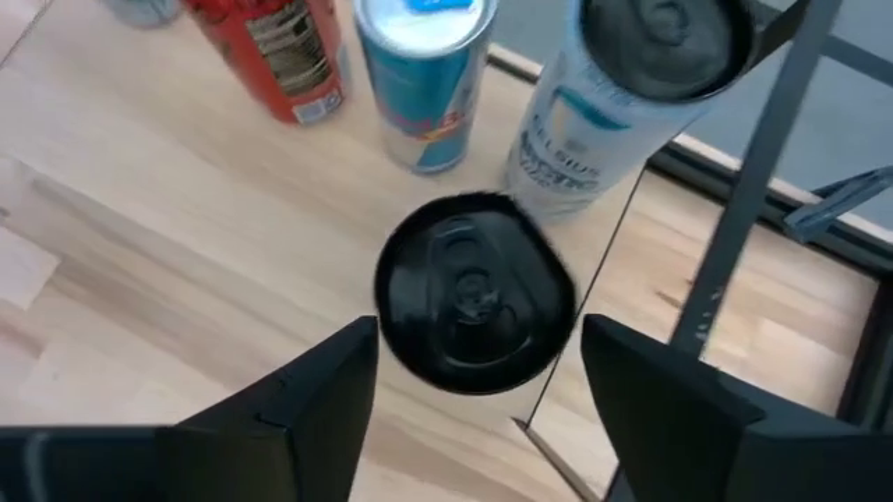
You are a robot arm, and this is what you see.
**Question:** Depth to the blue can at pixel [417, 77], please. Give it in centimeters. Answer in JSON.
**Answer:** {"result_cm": 17.0}

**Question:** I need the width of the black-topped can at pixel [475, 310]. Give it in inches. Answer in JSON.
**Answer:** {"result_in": 2.0}

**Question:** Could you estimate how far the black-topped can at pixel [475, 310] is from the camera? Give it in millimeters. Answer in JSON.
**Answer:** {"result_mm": 117}

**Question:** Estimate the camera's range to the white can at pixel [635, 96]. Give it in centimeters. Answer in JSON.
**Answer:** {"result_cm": 13.4}

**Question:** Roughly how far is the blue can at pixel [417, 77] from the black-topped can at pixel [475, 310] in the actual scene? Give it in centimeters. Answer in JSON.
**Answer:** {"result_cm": 9.9}

